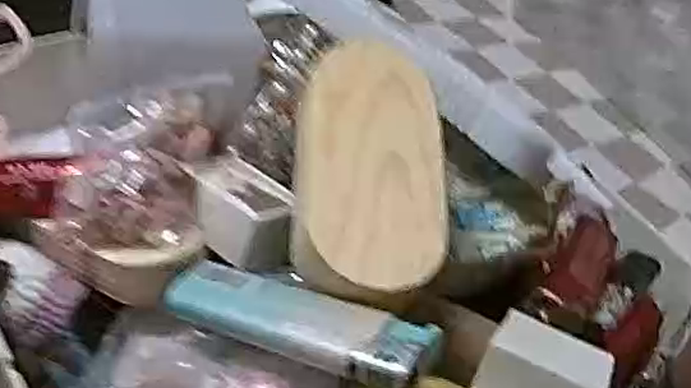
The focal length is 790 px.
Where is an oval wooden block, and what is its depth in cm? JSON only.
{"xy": [368, 133], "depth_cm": 23.7}
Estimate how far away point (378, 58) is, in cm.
25.2
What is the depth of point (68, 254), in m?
0.25
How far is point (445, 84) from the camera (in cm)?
27.7
